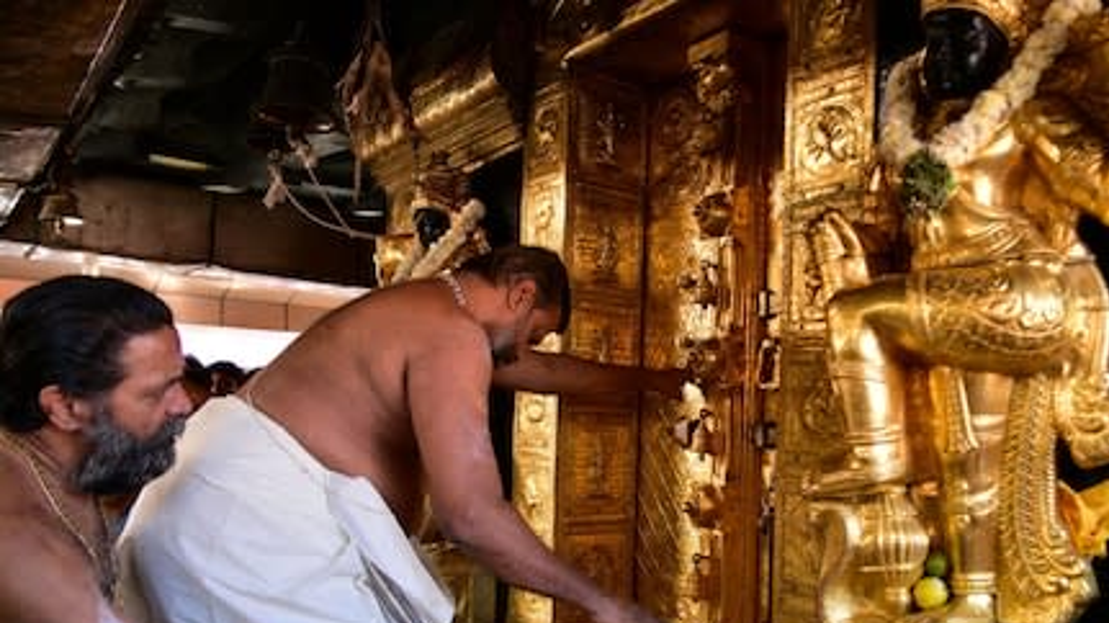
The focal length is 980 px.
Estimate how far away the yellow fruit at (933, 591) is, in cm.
226.0
